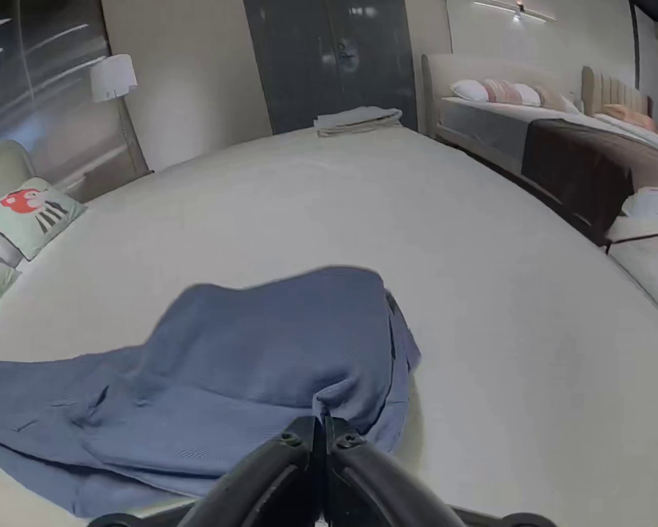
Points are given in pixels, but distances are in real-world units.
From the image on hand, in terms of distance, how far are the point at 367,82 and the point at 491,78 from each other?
3.997ft

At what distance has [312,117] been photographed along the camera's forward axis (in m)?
2.572

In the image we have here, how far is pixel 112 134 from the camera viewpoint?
77.47 inches

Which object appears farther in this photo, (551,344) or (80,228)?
(80,228)

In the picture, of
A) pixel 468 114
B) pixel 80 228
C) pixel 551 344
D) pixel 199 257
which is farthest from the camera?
pixel 468 114

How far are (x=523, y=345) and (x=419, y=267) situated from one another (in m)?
0.131

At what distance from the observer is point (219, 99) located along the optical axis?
2.337 meters

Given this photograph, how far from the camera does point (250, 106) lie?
243.0 centimetres

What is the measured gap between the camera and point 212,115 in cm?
240.5

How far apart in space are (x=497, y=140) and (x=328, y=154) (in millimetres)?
1533

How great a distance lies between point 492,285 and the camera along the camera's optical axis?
252 mm

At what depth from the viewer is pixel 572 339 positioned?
185 mm

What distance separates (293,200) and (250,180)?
0.695ft

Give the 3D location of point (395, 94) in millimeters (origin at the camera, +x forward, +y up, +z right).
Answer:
(2511, 1691, 653)

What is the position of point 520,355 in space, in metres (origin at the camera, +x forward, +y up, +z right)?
(0.187, -0.069, 0.153)

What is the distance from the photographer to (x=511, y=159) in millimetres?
1495

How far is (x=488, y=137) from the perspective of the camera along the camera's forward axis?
1688 mm

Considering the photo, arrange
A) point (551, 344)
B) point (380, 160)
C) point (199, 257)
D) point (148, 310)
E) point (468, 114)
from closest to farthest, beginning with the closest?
point (551, 344)
point (148, 310)
point (199, 257)
point (380, 160)
point (468, 114)

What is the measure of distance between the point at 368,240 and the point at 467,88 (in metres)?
2.571

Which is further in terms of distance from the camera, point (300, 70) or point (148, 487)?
point (300, 70)

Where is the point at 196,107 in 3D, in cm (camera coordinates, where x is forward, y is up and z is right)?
(233.2, 152.2, -125.0)

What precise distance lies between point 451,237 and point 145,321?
37.5cm

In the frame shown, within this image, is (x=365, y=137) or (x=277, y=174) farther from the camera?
(x=365, y=137)
